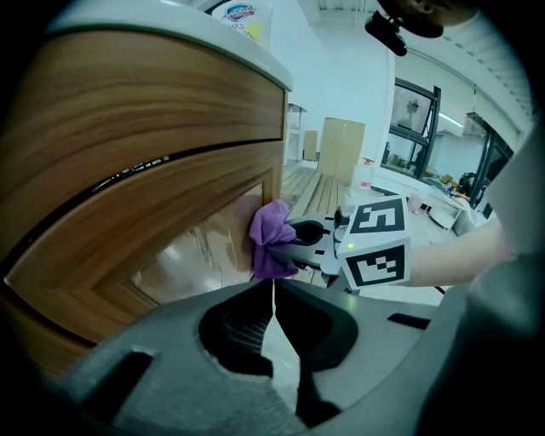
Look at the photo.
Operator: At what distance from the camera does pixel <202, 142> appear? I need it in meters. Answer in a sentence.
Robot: Pixel <202, 142> is at a depth of 0.073 m.
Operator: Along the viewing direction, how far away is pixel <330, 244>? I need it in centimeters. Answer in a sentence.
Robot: In this image, the depth of pixel <330, 244> is roughly 15.0 cm.
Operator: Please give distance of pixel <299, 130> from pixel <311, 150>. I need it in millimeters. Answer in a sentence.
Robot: Measured point to point, pixel <299, 130> and pixel <311, 150> are 422 mm apart.
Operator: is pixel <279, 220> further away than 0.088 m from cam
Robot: yes
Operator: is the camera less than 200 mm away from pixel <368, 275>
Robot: yes
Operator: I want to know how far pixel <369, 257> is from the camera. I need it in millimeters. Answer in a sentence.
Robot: The distance from the camera to pixel <369, 257> is 90 mm.
